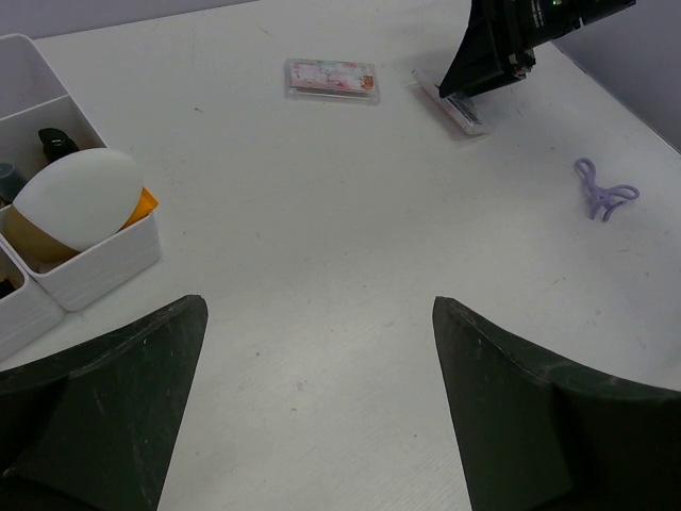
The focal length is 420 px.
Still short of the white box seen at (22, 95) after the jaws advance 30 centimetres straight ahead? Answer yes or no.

No.

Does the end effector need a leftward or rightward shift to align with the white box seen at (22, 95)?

Left.

